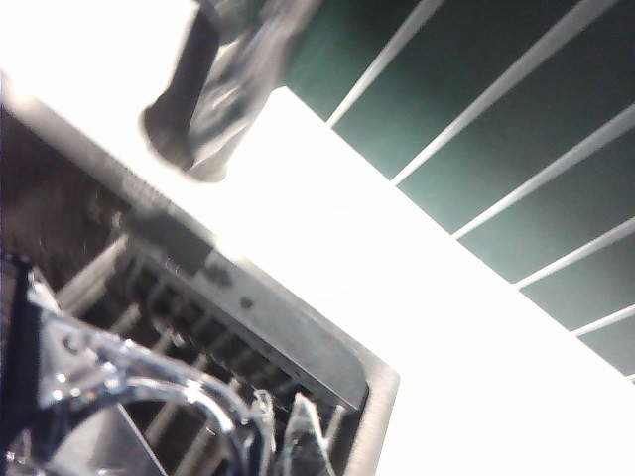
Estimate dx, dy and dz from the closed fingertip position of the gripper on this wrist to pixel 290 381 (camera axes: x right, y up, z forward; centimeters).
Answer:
(-1.6, -7.0, 23.8)

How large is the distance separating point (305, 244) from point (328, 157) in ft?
0.259

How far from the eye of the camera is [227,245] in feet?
1.100

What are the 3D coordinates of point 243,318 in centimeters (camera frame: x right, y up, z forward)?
(-5.5, -5.7, 31.1)

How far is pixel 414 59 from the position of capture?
0.332 metres

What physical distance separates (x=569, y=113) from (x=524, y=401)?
27.4 centimetres

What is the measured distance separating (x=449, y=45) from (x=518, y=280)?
8.62 inches

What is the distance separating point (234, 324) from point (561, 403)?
0.359 m

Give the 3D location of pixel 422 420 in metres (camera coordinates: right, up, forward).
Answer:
(0.078, -0.146, 0.358)

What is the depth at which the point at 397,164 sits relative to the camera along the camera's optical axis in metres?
0.388

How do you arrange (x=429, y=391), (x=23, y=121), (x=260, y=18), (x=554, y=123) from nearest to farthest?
(x=260, y=18) → (x=23, y=121) → (x=554, y=123) → (x=429, y=391)

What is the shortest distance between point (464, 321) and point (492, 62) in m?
0.249

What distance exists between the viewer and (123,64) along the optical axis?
0.373 m

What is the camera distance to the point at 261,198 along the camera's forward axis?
386mm

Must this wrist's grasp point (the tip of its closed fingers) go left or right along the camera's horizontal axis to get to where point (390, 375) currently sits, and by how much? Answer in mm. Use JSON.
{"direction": "right", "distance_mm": 62}

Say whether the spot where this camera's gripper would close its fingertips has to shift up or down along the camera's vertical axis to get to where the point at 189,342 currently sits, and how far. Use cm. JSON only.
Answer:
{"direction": "down", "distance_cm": 4.5}

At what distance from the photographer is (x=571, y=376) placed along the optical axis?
1.480ft

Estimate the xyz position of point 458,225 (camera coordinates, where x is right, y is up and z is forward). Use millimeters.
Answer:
(121, 10, 403)

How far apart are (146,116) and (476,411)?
35.1cm

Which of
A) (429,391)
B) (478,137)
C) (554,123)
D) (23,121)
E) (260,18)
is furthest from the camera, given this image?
(429,391)

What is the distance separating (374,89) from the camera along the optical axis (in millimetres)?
356

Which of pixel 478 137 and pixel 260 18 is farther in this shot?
pixel 478 137

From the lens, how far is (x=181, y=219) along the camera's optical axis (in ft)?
1.062

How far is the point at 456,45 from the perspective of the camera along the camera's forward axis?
0.317 meters

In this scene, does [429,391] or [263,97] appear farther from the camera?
[429,391]

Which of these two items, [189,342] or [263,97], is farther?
[189,342]

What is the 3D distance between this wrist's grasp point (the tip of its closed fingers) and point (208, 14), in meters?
0.183
